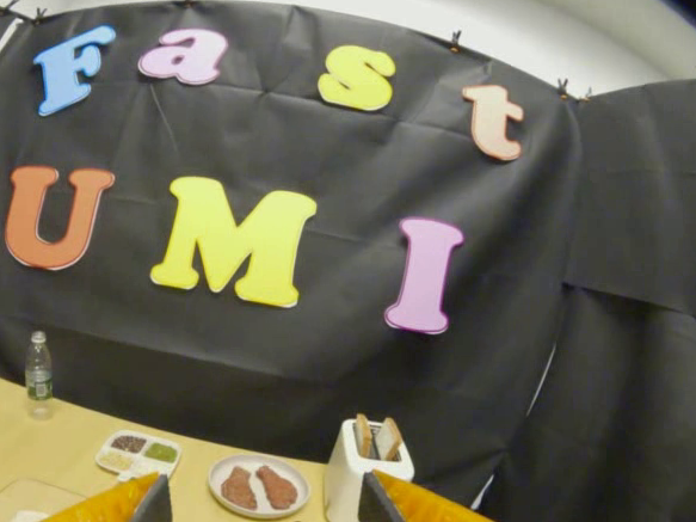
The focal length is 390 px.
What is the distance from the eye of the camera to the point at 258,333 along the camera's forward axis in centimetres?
86.3

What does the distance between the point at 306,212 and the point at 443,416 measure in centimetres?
69.0

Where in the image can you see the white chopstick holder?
(356, 476)

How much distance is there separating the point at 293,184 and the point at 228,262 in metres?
0.264

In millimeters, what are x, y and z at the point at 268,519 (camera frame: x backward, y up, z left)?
(-519, -511, 120)

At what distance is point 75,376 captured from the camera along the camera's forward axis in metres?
0.750

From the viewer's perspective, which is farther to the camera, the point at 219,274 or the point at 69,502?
the point at 219,274

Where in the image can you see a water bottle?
(38, 372)

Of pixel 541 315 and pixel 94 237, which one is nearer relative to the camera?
pixel 94 237

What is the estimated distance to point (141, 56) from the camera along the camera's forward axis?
2.715 ft

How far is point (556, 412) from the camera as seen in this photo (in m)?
0.838

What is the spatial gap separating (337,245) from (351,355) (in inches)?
11.78

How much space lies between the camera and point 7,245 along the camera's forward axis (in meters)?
0.710

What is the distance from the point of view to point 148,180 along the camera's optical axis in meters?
0.839

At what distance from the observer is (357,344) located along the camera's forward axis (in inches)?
35.24

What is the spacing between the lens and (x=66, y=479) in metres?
0.431

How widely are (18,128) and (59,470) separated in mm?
1022

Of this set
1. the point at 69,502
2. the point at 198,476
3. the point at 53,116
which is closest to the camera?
the point at 69,502

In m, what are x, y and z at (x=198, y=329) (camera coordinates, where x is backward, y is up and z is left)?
(-0.840, -0.178, 0.351)
